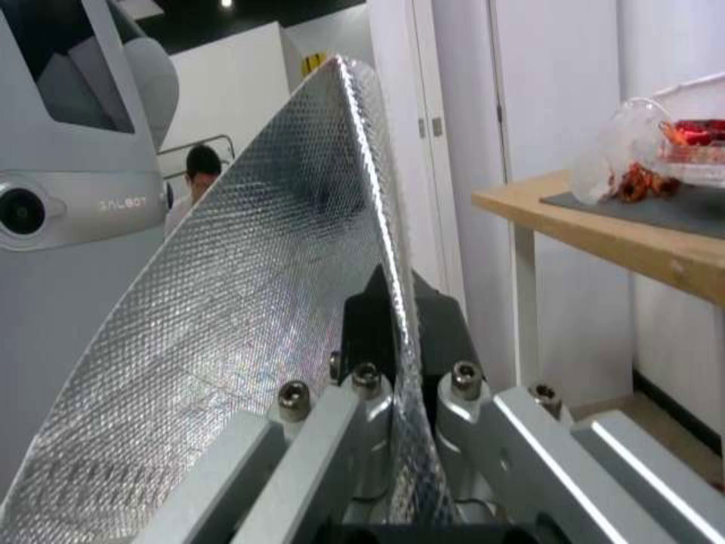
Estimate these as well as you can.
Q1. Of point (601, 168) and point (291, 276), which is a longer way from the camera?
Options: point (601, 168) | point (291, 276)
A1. point (601, 168)

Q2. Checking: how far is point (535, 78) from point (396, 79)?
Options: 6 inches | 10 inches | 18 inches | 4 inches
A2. 18 inches

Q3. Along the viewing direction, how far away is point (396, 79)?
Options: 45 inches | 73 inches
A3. 45 inches

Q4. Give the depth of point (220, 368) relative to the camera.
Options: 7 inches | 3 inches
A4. 7 inches

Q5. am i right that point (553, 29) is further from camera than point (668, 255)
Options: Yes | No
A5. Yes

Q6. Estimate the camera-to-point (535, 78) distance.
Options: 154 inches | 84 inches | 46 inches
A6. 46 inches

